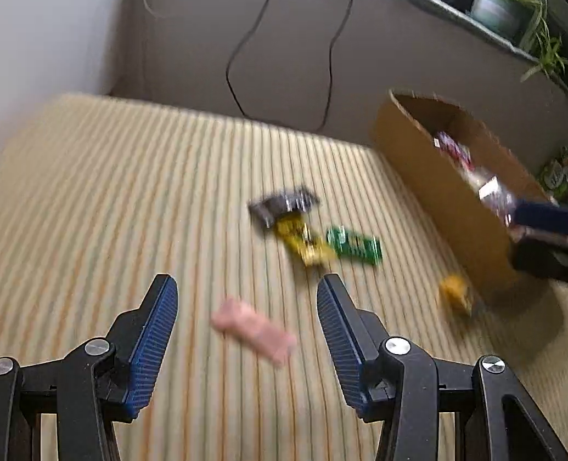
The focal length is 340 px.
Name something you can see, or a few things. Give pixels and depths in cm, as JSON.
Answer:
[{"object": "striped cloth", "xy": [123, 214], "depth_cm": 20.9}]

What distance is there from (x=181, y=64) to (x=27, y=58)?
1.150 feet

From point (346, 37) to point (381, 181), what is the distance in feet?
1.165

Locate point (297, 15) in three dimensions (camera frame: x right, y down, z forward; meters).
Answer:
(0.031, -0.364, 0.493)

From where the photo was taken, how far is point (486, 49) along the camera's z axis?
550mm

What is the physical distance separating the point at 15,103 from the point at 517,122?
3.280ft

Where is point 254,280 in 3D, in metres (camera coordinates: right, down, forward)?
(-0.018, 0.032, 0.212)

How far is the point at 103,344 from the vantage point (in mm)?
72

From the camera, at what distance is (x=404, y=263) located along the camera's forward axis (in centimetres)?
26.6

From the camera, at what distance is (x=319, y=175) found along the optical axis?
0.992 ft

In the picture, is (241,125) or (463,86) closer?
(241,125)

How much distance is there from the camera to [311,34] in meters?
0.521

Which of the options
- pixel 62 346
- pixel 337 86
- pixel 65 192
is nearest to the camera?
pixel 62 346

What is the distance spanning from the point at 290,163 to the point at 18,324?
0.818ft

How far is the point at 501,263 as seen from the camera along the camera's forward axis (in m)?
0.246

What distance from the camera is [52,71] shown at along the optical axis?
0.920 ft

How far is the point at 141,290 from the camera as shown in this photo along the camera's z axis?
18.1 centimetres

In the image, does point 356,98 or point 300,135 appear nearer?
point 300,135
